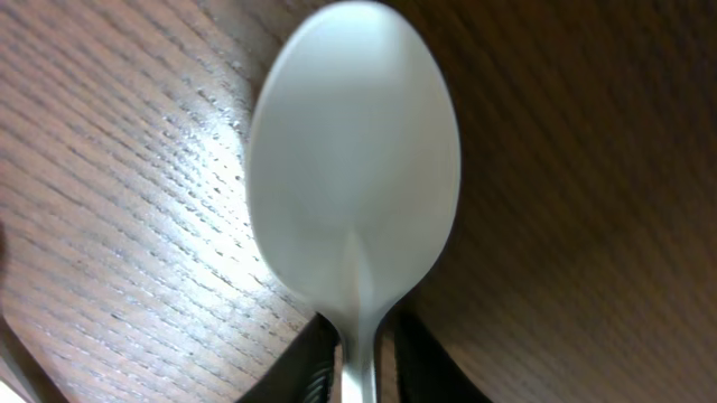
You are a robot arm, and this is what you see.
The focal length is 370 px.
the spot at [493, 153] z-depth:
7 cm.
the spot at [26, 180] camera distance:
7 cm.
nearer item, the spot at [529, 91] vs the spot at [618, 287]:
The spot at [529, 91].
nearer to lens (the spot at [30, 384] / the spot at [159, 90]):
The spot at [159, 90].
d(the spot at [26, 180], the spot at [529, 91]):
10 cm.
